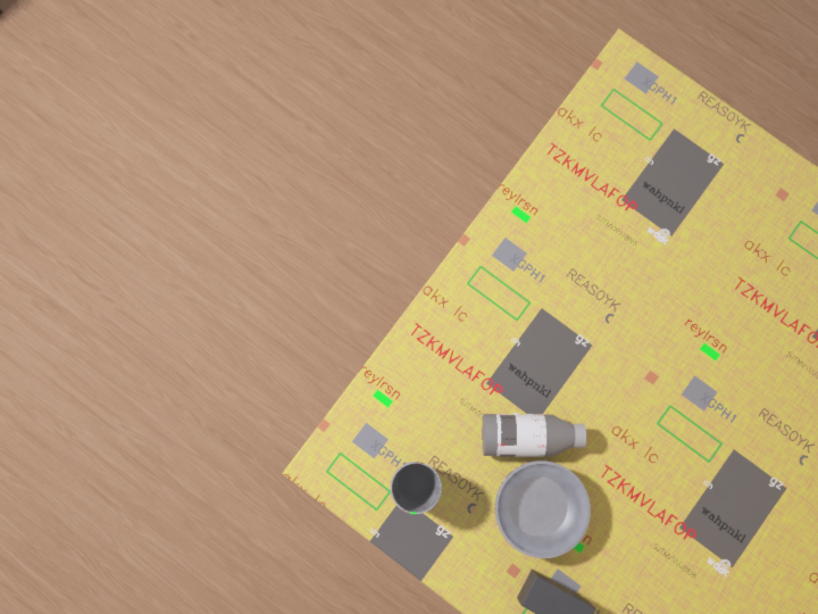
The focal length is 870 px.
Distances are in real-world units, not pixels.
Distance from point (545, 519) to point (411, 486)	17.2 centimetres
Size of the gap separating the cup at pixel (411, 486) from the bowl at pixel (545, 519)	7.0 centimetres
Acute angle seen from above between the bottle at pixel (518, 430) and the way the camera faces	89°
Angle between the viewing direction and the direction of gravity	7°
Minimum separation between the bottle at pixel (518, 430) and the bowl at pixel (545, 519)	0.6 centimetres
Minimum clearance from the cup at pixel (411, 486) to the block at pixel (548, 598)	15.0 centimetres
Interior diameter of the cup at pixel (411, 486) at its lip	5.6 centimetres
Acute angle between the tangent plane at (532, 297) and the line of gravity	90°
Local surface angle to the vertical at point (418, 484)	90°
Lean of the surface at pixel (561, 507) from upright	88°
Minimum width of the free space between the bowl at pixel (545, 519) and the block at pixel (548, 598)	1.9 centimetres
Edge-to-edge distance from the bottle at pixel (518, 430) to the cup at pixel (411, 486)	6.4 centimetres
